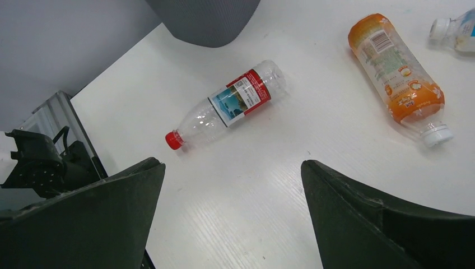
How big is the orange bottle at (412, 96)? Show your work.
True size ~ 21.7 cm
Edge pixels: (361, 20), (442, 142)
Apparent size = sqrt((442 - 361)**2 + (142 - 20)**2) = 146 px
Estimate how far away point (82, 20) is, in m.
0.560
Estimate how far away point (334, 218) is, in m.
0.101
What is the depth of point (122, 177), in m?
0.106
